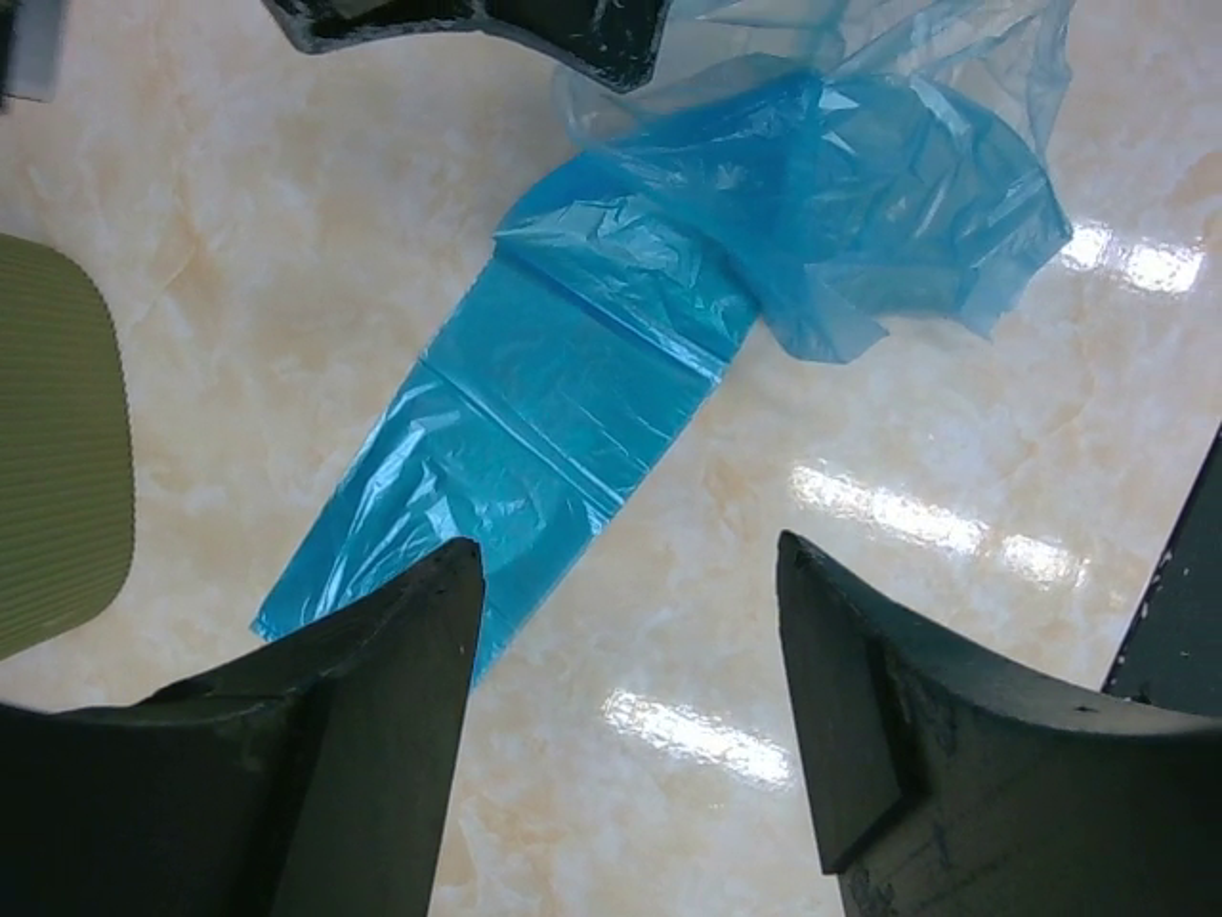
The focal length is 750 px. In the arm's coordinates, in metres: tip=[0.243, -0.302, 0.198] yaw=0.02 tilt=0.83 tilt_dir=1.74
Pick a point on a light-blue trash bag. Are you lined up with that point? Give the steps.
Light-blue trash bag: at (875, 186)
Where the gripper would land if lowered straight down: (697, 483)
Offset right in the image: about 0.071 m
Offset up in the image: about 0.120 m
Image right, in the arm's axes = (cos(yaw), sin(yaw)) = (cos(0.02), sin(0.02)) = (1.000, 0.020)
Image up, in the arm's axes = (-sin(yaw), cos(yaw)) = (-0.020, 1.000)
Move = offset right * image right + offset up * image up = 0.071 * (1.000, 0.020) + 0.120 * (-0.020, 1.000) = (0.069, 0.121) m
Target = tip + move = (0.243, -0.302) + (0.069, 0.121) = (0.312, -0.181) m
Length of the move = sqrt(0.069^2 + 0.121^2) = 0.139 m
Lined up (within 0.02 m)? 0.139 >= 0.02, so no
